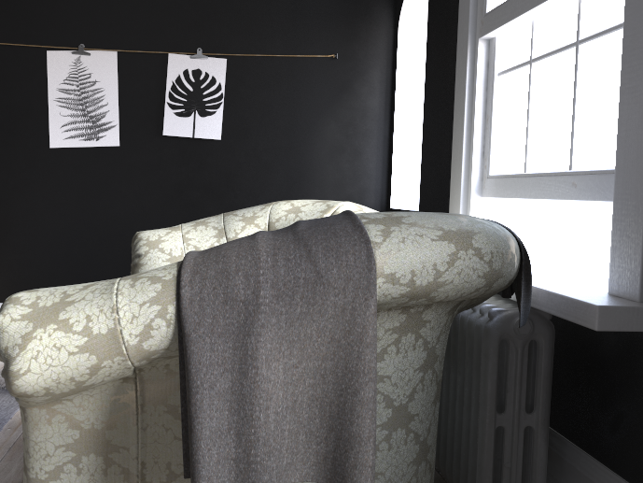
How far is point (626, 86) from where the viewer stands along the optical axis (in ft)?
7.59

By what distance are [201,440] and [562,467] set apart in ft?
5.81

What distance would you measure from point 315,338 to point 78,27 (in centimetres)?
466

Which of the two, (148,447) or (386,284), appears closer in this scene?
(386,284)

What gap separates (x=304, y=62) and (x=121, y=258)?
1.90 metres

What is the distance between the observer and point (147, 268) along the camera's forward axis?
4040 mm

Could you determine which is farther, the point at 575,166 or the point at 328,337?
the point at 575,166

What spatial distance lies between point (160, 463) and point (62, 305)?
442 millimetres

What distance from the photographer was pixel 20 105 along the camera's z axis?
569 cm

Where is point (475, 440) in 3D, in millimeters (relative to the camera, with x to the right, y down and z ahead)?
(522, 674, 2795)

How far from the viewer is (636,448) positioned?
2.47m

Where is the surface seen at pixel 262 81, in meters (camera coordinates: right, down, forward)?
(-0.42, -1.13, 5.89)

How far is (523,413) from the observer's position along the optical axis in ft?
8.96

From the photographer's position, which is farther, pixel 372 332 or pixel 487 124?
pixel 487 124

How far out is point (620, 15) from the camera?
102 inches

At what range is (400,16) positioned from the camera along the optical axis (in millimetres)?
5864

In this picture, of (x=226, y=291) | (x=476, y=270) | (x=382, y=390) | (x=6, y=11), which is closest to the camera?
(x=226, y=291)

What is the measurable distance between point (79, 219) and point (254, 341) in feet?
14.6

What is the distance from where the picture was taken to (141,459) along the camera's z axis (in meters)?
1.84

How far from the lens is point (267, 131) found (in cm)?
592

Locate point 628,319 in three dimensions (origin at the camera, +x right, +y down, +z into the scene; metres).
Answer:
(0.80, 0.20, 2.13)

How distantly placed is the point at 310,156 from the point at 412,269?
4.30 m

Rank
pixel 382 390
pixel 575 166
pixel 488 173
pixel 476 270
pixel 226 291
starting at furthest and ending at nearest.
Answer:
pixel 488 173, pixel 575 166, pixel 382 390, pixel 476 270, pixel 226 291
